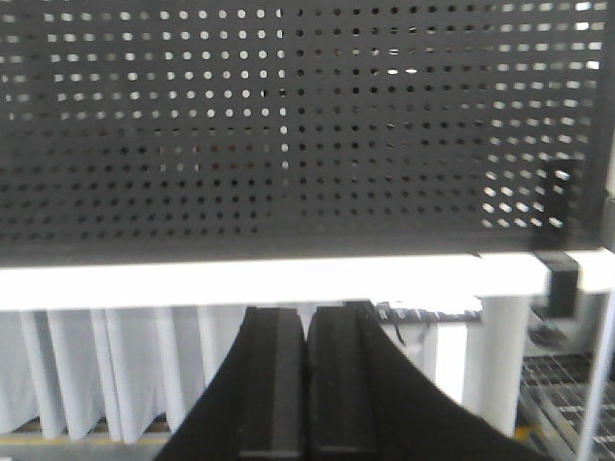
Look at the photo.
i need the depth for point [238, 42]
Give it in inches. Estimated at 16.4 in.
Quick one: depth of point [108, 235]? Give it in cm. Depth: 47.0 cm.
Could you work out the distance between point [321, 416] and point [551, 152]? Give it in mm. My estimate is 449 mm.
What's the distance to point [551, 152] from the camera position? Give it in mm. 452 mm from the camera.
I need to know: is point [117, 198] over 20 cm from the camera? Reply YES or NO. YES.
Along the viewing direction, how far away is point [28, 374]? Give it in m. It's about 1.368 m away.
